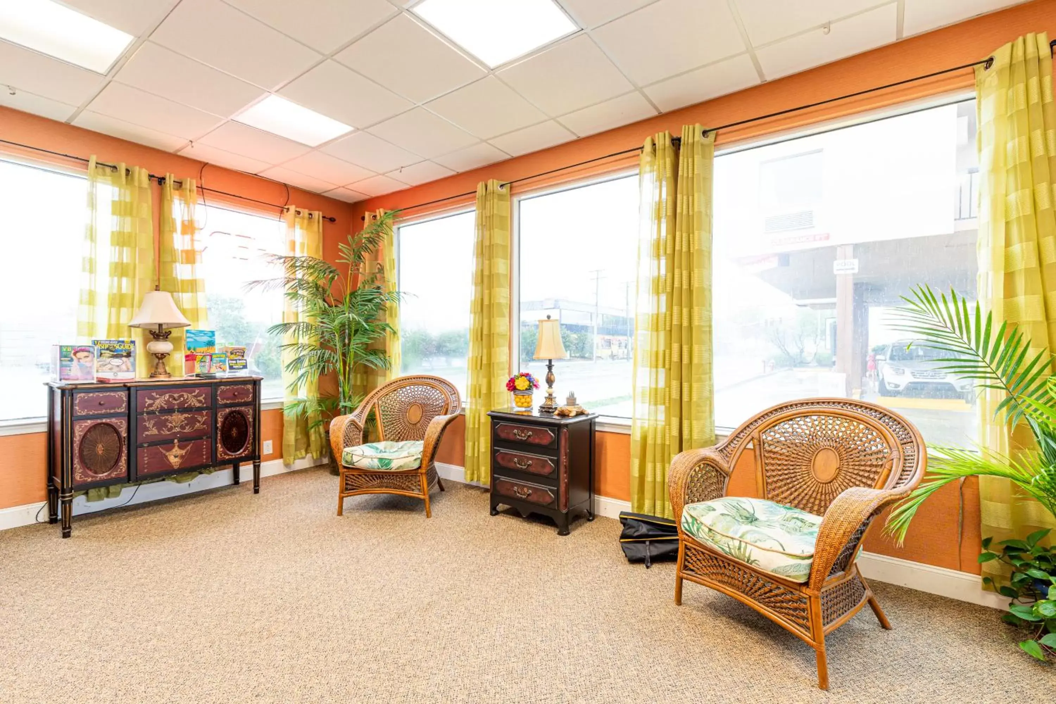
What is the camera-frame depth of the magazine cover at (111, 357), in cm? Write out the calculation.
Edges: (95, 360), (135, 360)
Actual span across the line of sight: about 27.7 cm
Apparent span = 135 - 95 = 40 px
Focal length: about 480 px
Distance = focal length * actual span / apparent span = 480 * 27.7 / 40 = 332.4 cm
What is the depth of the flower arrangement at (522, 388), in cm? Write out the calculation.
Edges: (522, 371), (522, 409)
Actual span across the line of sight: about 27.9 cm
Apparent span = 409 - 371 = 38 px
Distance = focal length * actual span / apparent span = 480 * 27.9 / 38 = 352.4 cm
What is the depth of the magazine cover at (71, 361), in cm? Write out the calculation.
Edges: (54, 363), (94, 363)
Actual span across the line of sight: about 26.3 cm
Apparent span = 94 - 54 = 40 px
Distance = focal length * actual span / apparent span = 480 * 26.3 / 40 = 315.6 cm
